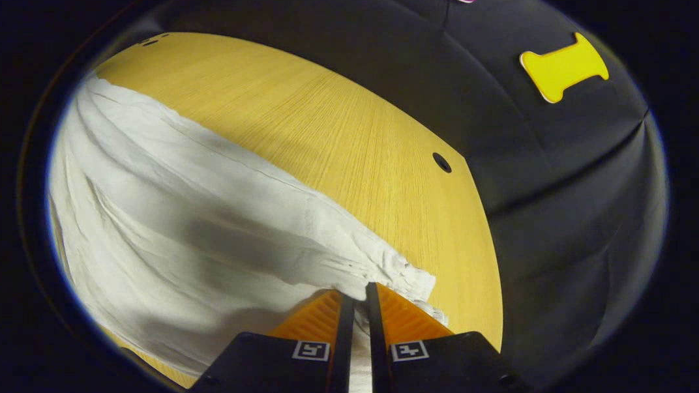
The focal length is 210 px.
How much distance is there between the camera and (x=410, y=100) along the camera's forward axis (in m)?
0.481

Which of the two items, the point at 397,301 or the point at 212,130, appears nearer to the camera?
the point at 397,301

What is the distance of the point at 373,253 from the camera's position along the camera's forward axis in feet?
0.559

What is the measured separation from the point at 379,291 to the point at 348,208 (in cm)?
10.0

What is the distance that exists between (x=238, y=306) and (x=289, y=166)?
6.02 inches

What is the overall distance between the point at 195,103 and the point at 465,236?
44.1 centimetres

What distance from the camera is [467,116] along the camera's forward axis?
0.491 m

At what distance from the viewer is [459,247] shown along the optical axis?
0.261 metres

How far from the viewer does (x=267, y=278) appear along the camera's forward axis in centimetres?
12.3

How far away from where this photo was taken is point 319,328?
0.086 meters

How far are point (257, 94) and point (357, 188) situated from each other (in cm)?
20.9

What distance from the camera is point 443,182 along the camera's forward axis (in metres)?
0.348

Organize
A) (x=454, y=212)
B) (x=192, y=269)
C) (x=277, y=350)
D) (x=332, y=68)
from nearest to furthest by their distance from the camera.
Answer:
(x=277, y=350) → (x=192, y=269) → (x=454, y=212) → (x=332, y=68)

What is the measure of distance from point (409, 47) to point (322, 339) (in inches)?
22.36

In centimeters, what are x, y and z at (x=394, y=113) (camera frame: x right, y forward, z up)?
(10.3, 44.3, 21.9)

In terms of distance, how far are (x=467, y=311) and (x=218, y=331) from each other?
266 millimetres

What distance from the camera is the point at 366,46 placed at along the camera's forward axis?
365mm

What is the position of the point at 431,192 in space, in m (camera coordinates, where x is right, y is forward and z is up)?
(0.125, 0.302, 0.007)

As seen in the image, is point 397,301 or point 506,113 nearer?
point 397,301

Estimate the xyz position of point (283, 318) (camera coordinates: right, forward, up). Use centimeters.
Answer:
(-4.3, 10.9, -8.9)

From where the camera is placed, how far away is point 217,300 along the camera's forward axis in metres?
0.097

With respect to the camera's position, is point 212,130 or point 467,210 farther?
point 467,210

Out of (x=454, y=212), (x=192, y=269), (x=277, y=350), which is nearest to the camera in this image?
(x=277, y=350)
